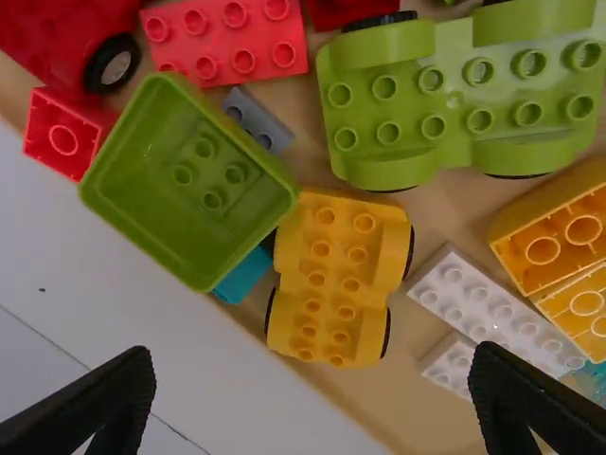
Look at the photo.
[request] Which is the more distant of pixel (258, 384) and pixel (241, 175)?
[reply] Pixel (258, 384).
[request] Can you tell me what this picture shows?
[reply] Colourful toy building bricks and wheeled toy bases lie close together on a tan surface next to a white area, with dark gripper fingers at the bottom corners.
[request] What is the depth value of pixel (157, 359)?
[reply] 0.256 meters.
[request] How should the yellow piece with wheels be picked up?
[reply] Grip it firmly by its two long sides and lift it straight up so it doesn't roll away.
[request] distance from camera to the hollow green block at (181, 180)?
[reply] 0.155 meters.
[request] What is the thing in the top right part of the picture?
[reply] A green studded toy vehicle base
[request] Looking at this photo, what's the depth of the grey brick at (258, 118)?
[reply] 0.161 meters.
